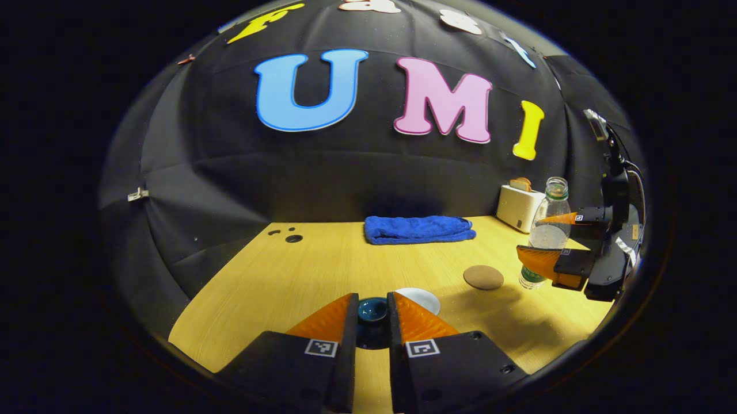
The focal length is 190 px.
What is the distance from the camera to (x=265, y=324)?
20.4 centimetres

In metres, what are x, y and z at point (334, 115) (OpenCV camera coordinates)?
(-0.093, -0.289, 0.430)

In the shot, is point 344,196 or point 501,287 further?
point 344,196

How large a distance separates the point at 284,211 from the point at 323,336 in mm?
584

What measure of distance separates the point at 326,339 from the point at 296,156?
522 millimetres

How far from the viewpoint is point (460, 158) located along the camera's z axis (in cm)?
53.6

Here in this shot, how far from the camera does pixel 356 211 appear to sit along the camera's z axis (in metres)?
0.615

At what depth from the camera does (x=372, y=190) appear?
1.891 feet

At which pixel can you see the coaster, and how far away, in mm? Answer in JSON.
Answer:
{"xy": [483, 277], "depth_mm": 314}

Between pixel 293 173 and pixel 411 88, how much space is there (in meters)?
0.461

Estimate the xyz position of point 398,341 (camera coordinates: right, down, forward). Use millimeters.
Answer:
(16, 79, 71)

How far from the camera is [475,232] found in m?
0.502

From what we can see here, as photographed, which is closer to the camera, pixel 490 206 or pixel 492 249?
pixel 492 249

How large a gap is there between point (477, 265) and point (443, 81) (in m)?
0.603

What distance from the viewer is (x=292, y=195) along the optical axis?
1.835ft

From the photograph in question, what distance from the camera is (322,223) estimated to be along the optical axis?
648 millimetres

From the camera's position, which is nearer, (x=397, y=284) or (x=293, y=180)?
(x=397, y=284)

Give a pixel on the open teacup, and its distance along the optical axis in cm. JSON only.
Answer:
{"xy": [373, 310], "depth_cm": 11.9}

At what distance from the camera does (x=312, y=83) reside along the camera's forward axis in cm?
37.0
